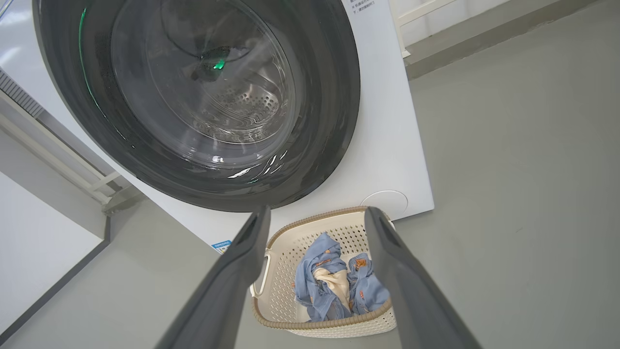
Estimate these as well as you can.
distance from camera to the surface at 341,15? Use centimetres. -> Close to 28 centimetres.
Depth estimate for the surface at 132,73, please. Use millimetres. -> Its depth is about 384 millimetres.
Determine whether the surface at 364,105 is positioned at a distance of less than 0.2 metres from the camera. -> No
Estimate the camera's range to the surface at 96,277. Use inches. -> That's 43 inches.
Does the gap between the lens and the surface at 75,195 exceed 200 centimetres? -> No
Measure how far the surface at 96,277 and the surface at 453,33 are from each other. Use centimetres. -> The distance is about 200 centimetres.
